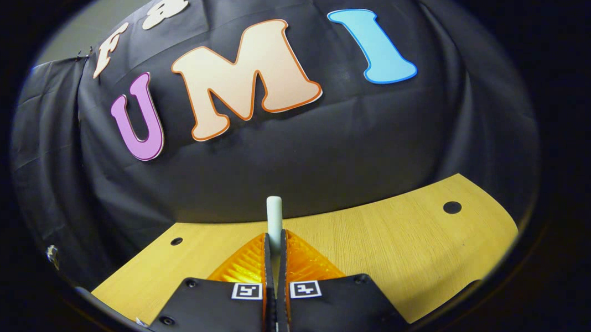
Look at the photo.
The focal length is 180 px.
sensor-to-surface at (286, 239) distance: 12.5cm
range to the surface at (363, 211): 43.3cm
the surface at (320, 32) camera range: 32.8cm
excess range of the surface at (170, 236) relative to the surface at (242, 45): 18.0cm
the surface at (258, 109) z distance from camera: 40.5cm
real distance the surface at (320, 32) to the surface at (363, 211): 54.1cm
